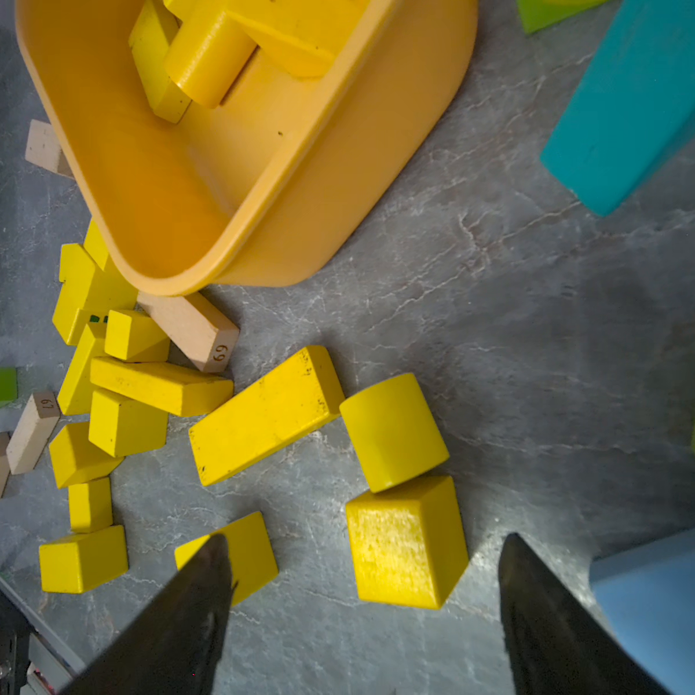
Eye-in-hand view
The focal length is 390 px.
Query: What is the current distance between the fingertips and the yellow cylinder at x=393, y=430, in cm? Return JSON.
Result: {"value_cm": 4}
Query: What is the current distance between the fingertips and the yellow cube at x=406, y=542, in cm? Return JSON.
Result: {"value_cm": 3}
